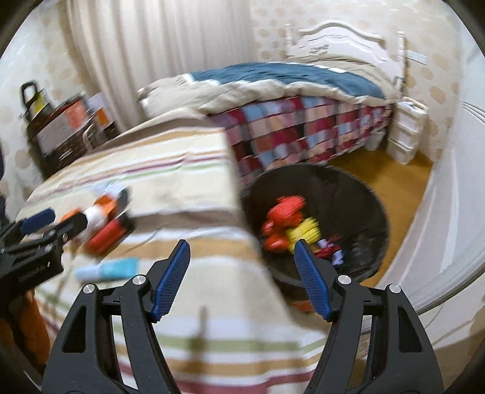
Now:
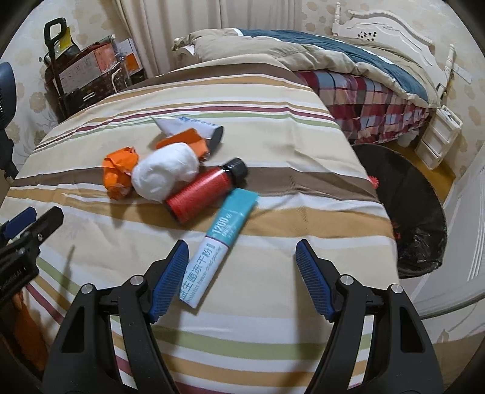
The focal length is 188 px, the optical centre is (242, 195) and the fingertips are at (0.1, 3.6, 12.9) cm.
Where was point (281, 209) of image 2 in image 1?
[148, 243]
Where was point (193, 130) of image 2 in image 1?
[105, 196]
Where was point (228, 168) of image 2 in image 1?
[119, 219]
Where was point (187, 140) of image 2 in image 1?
[103, 202]
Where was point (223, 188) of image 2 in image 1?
[116, 232]
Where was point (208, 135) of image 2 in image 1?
[116, 197]
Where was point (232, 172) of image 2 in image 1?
[120, 222]
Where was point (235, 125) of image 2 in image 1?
[142, 182]
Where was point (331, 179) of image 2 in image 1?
[186, 215]
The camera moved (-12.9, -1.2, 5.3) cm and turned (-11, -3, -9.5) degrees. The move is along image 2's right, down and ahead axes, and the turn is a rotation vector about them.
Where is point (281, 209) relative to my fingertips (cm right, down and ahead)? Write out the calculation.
Match in image 1: (148, 243)
Lens distortion: too large to triangulate
Estimated depth ≈ 14.2 cm
Right of the camera = (x − centre x) × depth ÷ focal length = (281 − 242) × 14.2 ÷ 188 = 2.9 cm
Down from the camera = (y − centre y) × depth ÷ focal length = (209 − 195) × 14.2 ÷ 188 = 1.1 cm
From the fingertips = (right, down, depth) − fingertips = (2.9, 1.1, 14.2) − (0.1, 3.6, 12.9) = (2.8, -2.5, 1.3) cm
Is that point where the fingertips would close? no
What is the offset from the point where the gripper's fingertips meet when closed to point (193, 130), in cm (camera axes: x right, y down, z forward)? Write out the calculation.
Match in image 1: (105, 196)
Lens distortion: too large to triangulate
Estimated depth ≈ 16.1 cm
Right of the camera ≈ -4.6 cm
Down from the camera ≈ -6.0 cm
From the fingertips = (right, down, depth) − fingertips = (-4.6, -6.0, 16.1) − (0.1, 3.6, 12.9) = (-4.7, -9.6, 3.2) cm
Is that point where the fingertips would close? no
